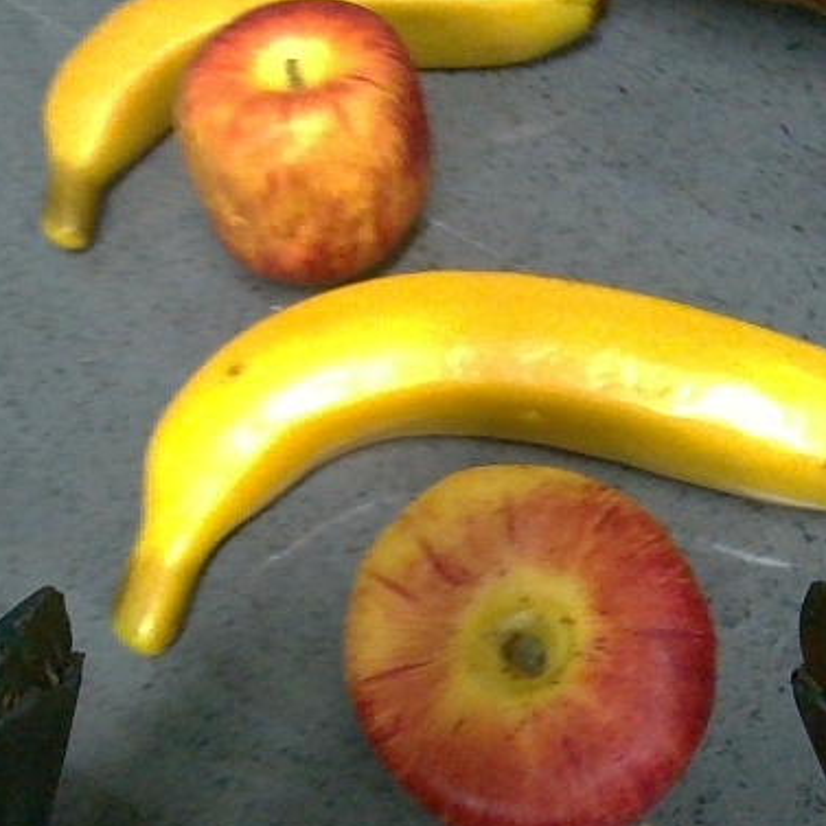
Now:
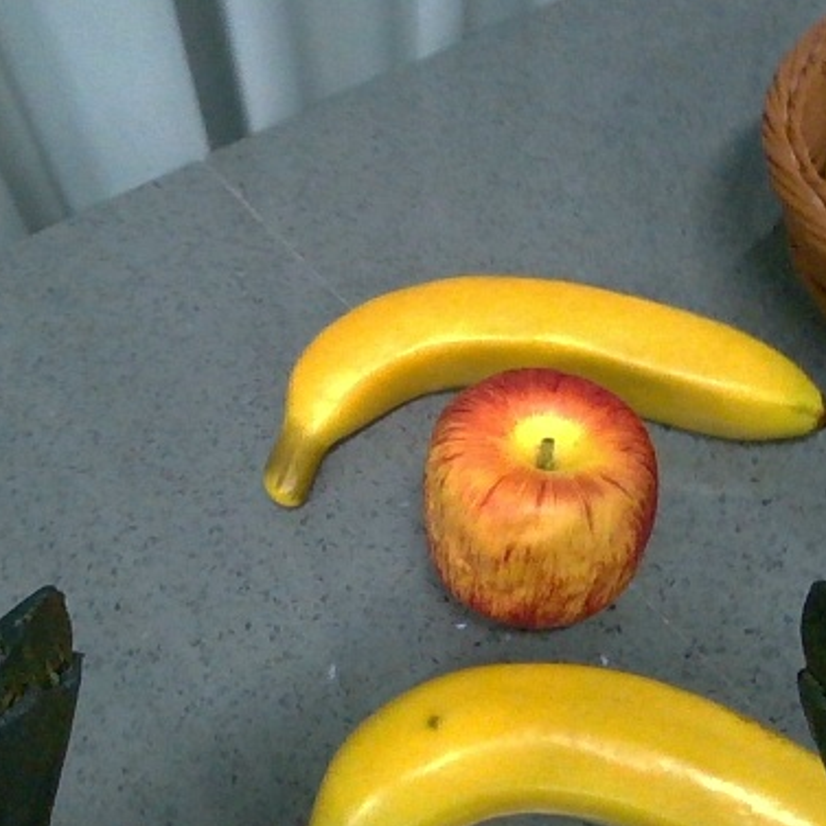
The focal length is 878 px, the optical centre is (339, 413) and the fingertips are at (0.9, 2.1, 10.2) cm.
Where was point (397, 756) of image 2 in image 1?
[208, 416]
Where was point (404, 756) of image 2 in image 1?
[214, 414]
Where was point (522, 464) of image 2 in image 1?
[264, 89]
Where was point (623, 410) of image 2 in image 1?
[366, 16]
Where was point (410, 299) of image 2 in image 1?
[149, 0]
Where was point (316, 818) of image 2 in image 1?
[147, 504]
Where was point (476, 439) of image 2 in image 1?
[213, 79]
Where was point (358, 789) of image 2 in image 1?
[179, 461]
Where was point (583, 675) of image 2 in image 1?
[382, 286]
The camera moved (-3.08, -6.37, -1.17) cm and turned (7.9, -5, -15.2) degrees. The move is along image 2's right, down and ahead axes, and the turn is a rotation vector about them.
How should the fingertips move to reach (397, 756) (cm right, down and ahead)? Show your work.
Match in image 1: (208, 416)
Lens distortion: small
With the camera's turn undone = (208, 416) rotated by (-7.9, 5, 15.2) degrees = (272, 511)
Parallax in y = 511 - 756 = -245 px
Pixels from centre = 511 - 413 = 98 px
Depth = (focal length · move down - pixels from centre · move ahead) / parallax = (878 · (-6.37) - 98 · (-1.17)) / (-245) = (-5592.86 - (-114.66)) / (-245) = -5478.2 / (-245) = 22.4 cm
Right of the camera = (x - centre x) · depth / focal length = (397 - 339) · 22.4 / 878 = 1.5 cm
Down from the camera = (y - centre y) · depth / focal length = (756 - 413) · 22.4 / 878 = 8.8 cm
Offset = (right, down, depth) - fingertips = (1.5, 8.8, 22.4) - (0.9, 2.1, 10.2) = (0.6, 6.7, 12.2) cm
Is that point where the fingertips would close? no
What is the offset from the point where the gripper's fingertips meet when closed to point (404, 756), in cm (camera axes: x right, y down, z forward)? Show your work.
Match in image 1: (214, 414)
Lens distortion: small
With the camera's turn undone = (214, 414) rotated by (-7.9, 5, 15.2) degrees = (278, 511)
Parallax in y = 511 - 756 = -245 px
Pixels from centre = 511 - 413 = 98 px
Depth = (focal length · move down - pixels from centre · move ahead) / parallax = (878 · (-6.37) - 98 · (-1.17)) / (-245) = (-5592.86 - (-114.66)) / (-245) = -5478.2 / (-245) = 22.4 cm
Right of the camera = (x - centre x) · depth / focal length = (404 - 339) · 22.4 / 878 = 1.7 cm
Down from the camera = (y - centre y) · depth / focal length = (756 - 413) · 22.4 / 878 = 8.8 cm
Offset = (right, down, depth) - fingertips = (1.7, 8.8, 22.4) - (0.9, 2.1, 10.2) = (0.8, 6.7, 12.2) cm
Is that point where the fingertips would close? no
